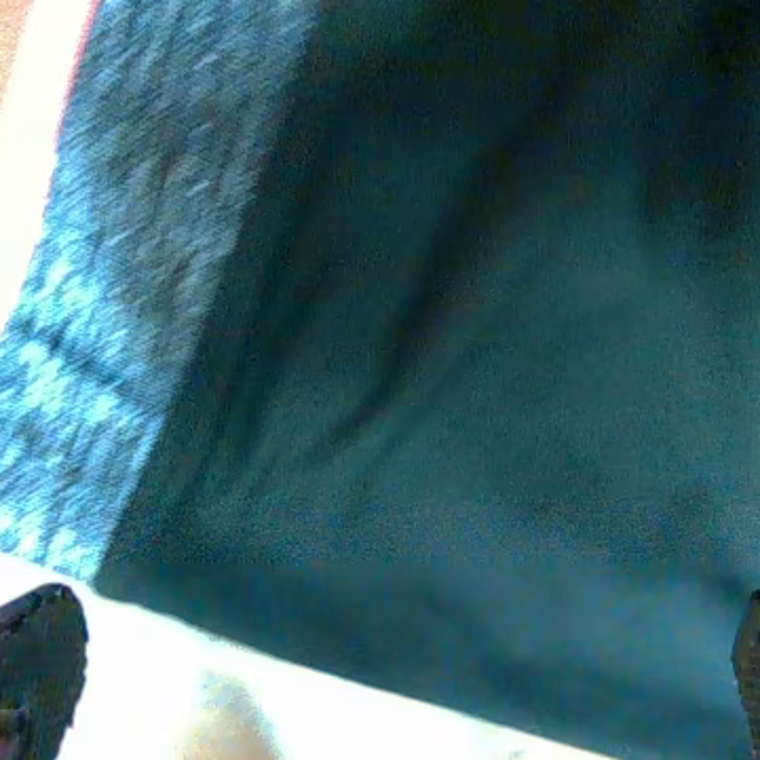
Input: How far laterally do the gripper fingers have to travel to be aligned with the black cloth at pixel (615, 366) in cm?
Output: right by 5.0 cm
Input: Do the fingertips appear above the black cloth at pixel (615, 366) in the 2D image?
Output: no
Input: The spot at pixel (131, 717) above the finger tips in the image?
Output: no
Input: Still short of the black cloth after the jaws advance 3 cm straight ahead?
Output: yes
